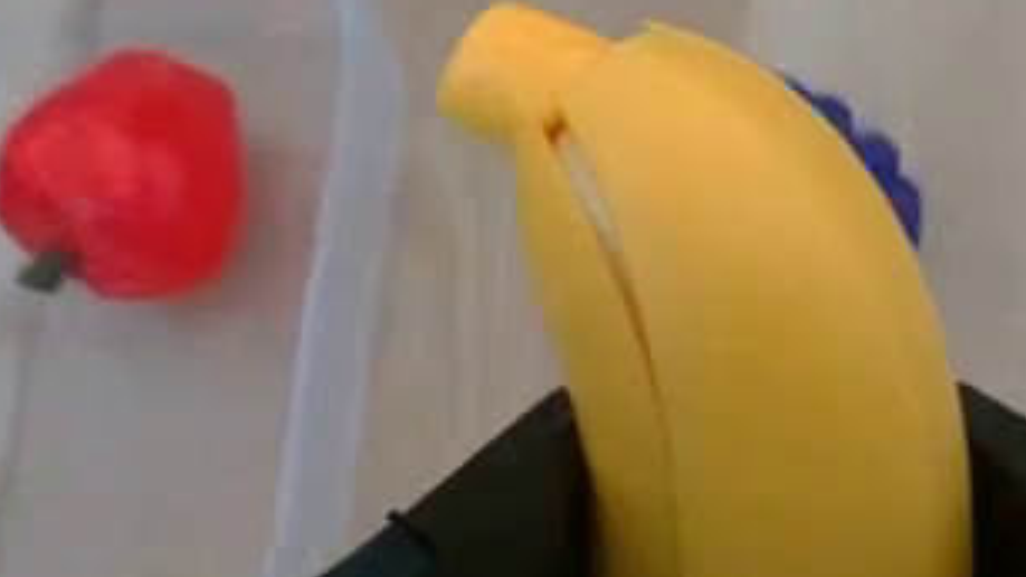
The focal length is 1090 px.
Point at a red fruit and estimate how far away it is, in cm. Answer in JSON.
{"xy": [119, 159], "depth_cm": 24.7}
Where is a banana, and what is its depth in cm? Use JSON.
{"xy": [742, 323], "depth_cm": 7.8}
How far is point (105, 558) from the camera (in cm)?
28.1
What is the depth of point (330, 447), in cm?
28.4
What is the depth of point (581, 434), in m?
0.089
